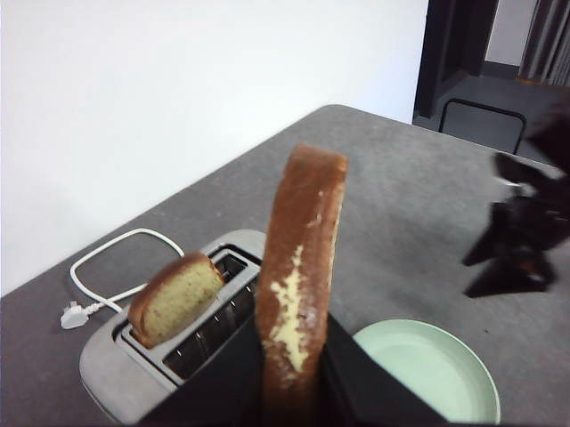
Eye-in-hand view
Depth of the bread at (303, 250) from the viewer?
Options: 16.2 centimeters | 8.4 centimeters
8.4 centimeters
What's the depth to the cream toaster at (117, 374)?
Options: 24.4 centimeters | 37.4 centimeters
37.4 centimeters
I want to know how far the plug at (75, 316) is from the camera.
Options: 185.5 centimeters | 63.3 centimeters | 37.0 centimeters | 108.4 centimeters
63.3 centimeters
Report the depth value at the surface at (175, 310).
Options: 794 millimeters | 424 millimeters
424 millimeters
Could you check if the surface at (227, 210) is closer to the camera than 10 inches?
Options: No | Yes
No
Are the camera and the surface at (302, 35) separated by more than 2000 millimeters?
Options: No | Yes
No
